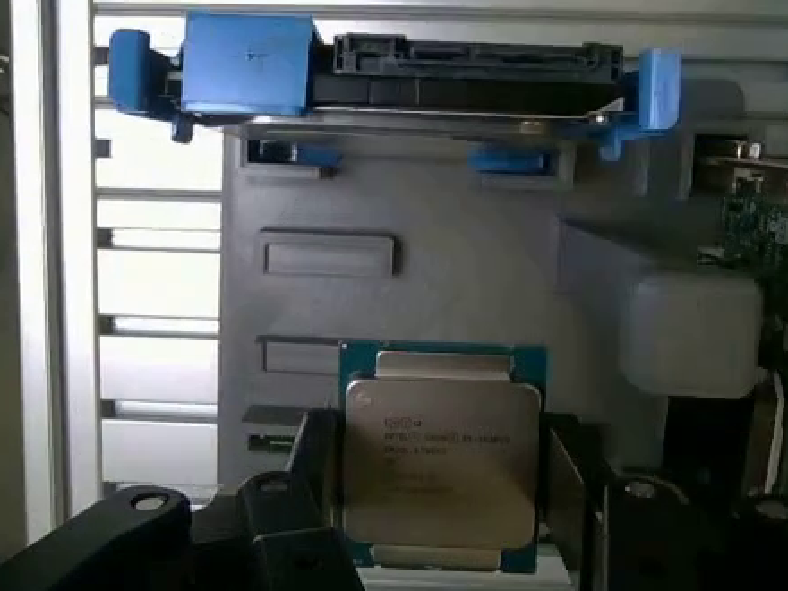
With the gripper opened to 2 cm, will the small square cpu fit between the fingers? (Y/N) N
